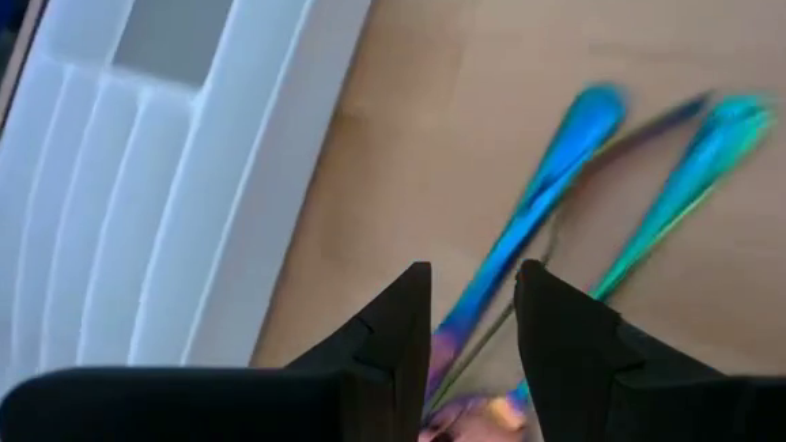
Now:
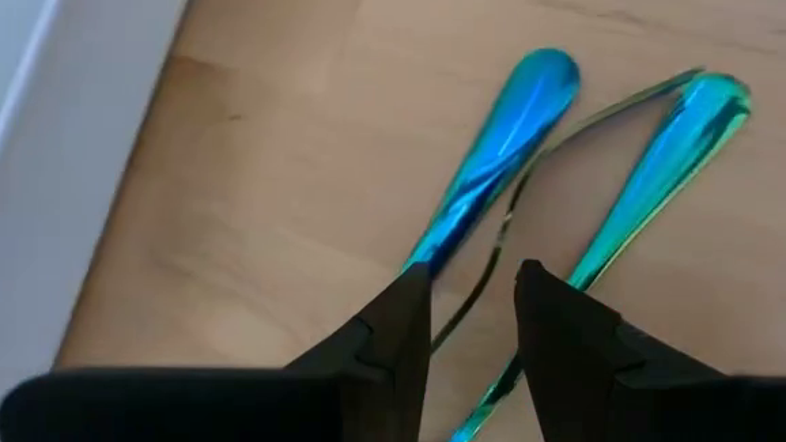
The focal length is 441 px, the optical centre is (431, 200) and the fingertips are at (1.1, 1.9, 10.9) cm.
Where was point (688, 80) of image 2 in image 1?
[708, 101]
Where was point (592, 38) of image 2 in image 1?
[636, 71]
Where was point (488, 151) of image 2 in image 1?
[555, 163]
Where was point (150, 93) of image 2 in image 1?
[322, 141]
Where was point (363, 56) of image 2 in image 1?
[464, 97]
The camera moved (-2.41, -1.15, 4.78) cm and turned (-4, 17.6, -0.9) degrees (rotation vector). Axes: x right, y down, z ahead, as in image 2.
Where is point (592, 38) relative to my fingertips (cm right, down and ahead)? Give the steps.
In image 1: (636, 71)
Lens distortion: small
With the camera's turn undone = (636, 71) rotated by (4, -17.6, 0.9) degrees = (492, 52)
Parallax in x = 492 − 592 = -100 px
Pixels from centre = 492 − 431 = 61 px
Depth = (focal length × move right − pixels from centre × move ahead) / parallax = (441 × (-2.41) − 61 × 4.78) / (-100) = (-1062.81 − 291.58) / (-100) = -1354.39 / (-100) = 13.5 cm
Right of the camera = (x − centre x) × depth / focal length = (592 − 431) × 13.5 / 441 = 4.9 cm
Down from the camera = (y − centre y) × depth / focal length = (38 − 200) × 13.5 / 441 = -5.0 cm
From the fingertips = (right, down, depth) − fingertips = (4.9, -5.0, 13.5) − (1.1, 1.9, 10.9) = (3.8, -6.9, 2.6) cm
Between the fingers? no
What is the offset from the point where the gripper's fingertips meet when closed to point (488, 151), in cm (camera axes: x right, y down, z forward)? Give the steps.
In image 1: (555, 163)
Lens distortion: small
With the camera's turn undone = (555, 163) rotated by (4, -17.6, 0.9) degrees = (418, 134)
Parallax in x = 418 − 488 = -70 px
Pixels from centre = 418 − 431 = -13 px
Depth = (focal length × move right − pixels from centre × move ahead) / parallax = (441 × (-2.41) − (-13) × 4.78) / (-70) = (-1062.81 − (-62.14)) / (-70) = -1000.67 / (-70) = 14.3 cm
Right of the camera = (x − centre x) × depth / focal length = (488 − 431) × 14.3 / 441 = 1.8 cm
Down from the camera = (y − centre y) × depth / focal length = (151 − 200) × 14.3 / 441 = -1.6 cm
From the fingertips = (right, down, depth) − fingertips = (1.8, -1.6, 14.3) − (1.1, 1.9, 10.9) = (0.7, -3.5, 3.4) cm
Between the fingers? no
